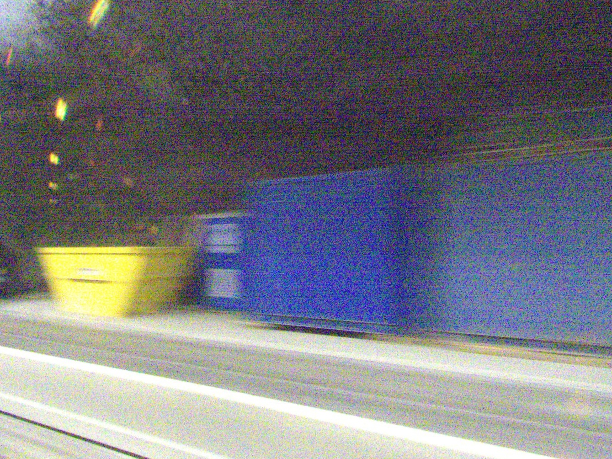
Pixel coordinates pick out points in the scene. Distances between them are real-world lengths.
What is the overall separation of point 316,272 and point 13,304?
29.6 feet

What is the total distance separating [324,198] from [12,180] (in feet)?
45.8

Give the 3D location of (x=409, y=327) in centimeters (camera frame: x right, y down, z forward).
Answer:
(166, 154, 747)

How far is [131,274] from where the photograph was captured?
924 cm

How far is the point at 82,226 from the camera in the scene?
15119 millimetres

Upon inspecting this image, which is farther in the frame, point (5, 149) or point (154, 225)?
point (5, 149)

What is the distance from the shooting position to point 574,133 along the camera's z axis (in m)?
6.36

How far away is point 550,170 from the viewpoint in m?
6.40

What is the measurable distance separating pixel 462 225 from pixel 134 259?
6.38 metres

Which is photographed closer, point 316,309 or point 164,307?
point 316,309

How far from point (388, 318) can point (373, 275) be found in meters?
0.69

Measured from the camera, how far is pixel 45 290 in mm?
14704

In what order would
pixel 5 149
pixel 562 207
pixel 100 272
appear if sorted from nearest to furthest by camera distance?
1. pixel 562 207
2. pixel 100 272
3. pixel 5 149

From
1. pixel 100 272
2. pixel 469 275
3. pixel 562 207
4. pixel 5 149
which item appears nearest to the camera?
pixel 562 207

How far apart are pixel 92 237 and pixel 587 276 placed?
46.2 feet

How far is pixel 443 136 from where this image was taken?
9.36 m

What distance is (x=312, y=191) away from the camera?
7.97 meters

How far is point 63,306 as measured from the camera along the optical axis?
35.8 feet

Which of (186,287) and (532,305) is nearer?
(532,305)

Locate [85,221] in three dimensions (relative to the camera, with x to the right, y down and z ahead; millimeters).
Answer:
(-7695, -280, 14994)

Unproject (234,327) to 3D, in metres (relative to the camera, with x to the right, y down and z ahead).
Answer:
(-1.38, 1.82, 8.53)

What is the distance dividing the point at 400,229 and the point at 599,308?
2.70 meters

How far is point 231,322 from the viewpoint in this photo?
910 centimetres
